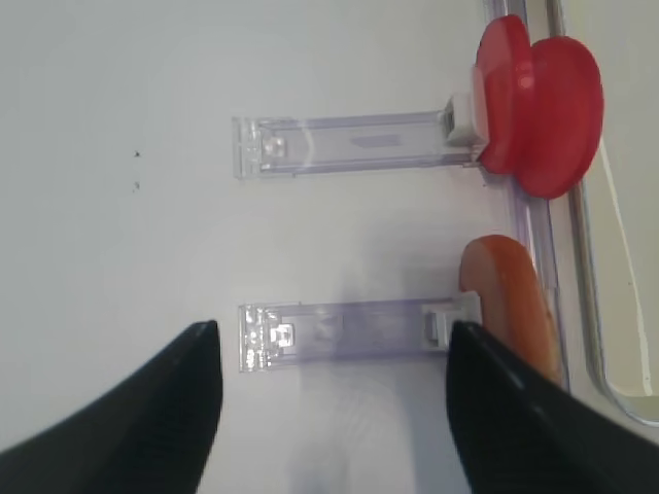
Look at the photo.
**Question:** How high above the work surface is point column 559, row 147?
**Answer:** Measured up from the work surface, point column 559, row 147 is at 64 millimetres.

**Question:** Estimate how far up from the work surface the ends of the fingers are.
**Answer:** The fingertips are 180 millimetres off the work surface.

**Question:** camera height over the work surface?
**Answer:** The camera is 304 millimetres above the work surface.

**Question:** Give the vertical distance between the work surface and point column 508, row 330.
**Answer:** Relative to the work surface, the height of point column 508, row 330 is 92 millimetres.

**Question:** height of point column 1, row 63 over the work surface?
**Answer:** Measured up from the work surface, point column 1, row 63 is at 0 millimetres.

